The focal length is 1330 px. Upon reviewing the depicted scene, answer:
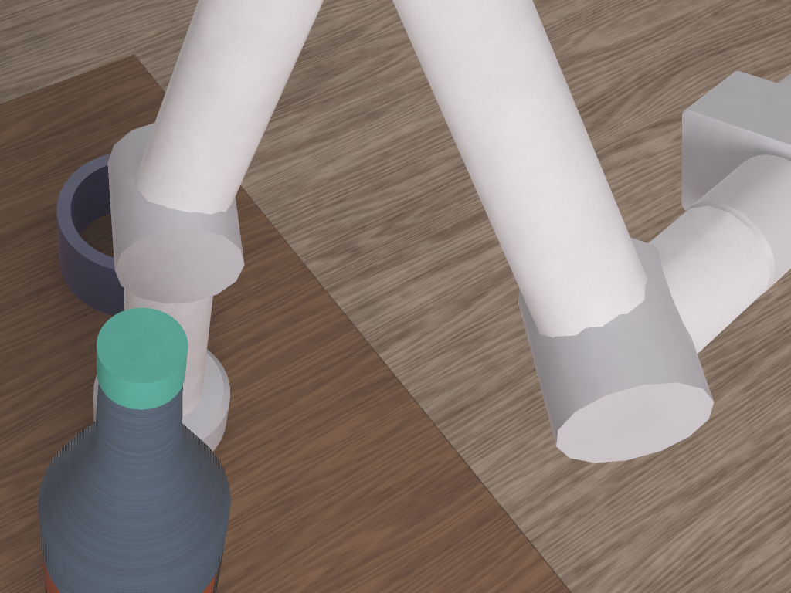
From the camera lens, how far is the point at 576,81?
2.18m

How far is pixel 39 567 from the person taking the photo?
0.70 m

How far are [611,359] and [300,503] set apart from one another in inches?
13.23

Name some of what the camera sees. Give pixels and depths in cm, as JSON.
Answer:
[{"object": "bottle", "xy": [135, 476], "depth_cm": 48.5}]

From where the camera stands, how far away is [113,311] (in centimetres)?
79.7

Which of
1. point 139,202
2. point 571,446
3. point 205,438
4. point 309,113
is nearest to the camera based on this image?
point 571,446

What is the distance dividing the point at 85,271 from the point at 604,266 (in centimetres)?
40.5

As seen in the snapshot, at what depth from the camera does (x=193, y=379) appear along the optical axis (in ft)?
2.31

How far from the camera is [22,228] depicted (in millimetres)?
827

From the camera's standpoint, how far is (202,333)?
2.217 feet

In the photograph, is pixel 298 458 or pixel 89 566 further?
pixel 298 458

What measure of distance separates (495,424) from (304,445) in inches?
40.02

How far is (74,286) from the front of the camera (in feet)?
2.62

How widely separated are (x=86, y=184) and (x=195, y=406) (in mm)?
164

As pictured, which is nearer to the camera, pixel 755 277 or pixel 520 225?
pixel 520 225

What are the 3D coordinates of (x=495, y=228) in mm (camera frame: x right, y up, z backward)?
(35, 24, -471)

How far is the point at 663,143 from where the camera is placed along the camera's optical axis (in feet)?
6.99

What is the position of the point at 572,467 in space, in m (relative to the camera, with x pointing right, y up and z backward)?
(0.234, -0.226, -1.752)
